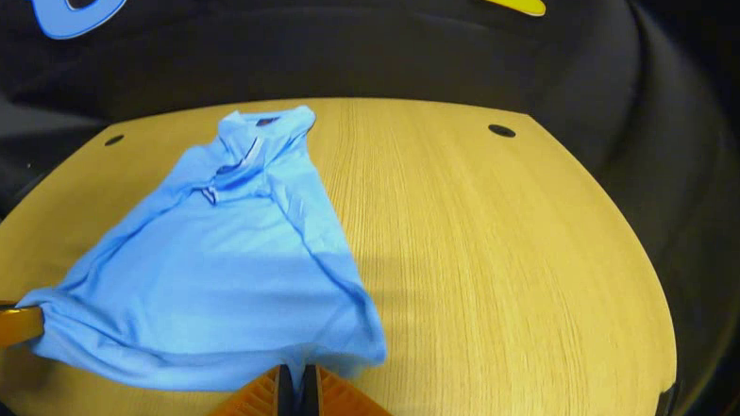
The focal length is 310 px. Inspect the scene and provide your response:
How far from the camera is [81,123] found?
0.536m

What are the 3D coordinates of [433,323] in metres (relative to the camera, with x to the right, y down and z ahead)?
(0.051, 0.092, 0.205)

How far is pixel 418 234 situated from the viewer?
0.920 feet

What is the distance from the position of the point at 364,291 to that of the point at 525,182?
282mm

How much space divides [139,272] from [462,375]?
0.295m

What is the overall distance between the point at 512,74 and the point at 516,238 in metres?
0.472

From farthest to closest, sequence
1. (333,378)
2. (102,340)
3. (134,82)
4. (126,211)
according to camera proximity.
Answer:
(134,82) → (126,211) → (102,340) → (333,378)

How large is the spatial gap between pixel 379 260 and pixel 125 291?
23.6cm

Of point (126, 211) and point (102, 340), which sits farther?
point (126, 211)

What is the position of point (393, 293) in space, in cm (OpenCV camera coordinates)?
(2.0, 7.4, 22.5)

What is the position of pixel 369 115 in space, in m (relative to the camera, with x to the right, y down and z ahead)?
(0.006, -0.189, 0.530)

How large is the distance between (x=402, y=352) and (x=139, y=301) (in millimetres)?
222

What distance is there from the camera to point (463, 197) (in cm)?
33.1

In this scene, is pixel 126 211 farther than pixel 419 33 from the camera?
No

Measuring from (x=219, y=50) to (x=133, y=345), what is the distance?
600 millimetres

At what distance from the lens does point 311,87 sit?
58.9 centimetres

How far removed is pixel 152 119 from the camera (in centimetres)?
58.8

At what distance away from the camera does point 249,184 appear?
0.328 m

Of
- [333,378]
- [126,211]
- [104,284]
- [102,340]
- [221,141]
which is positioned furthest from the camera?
[221,141]

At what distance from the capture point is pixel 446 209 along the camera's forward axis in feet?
1.024

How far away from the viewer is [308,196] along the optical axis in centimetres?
31.3

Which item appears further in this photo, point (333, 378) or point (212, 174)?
point (212, 174)

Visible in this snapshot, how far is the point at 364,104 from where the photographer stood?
58.0 cm
